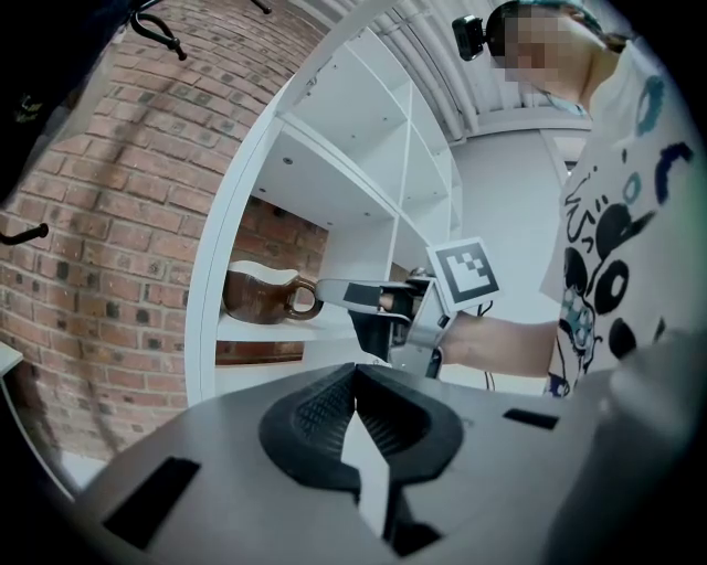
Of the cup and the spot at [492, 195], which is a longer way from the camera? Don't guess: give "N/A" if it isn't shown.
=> the spot at [492, 195]
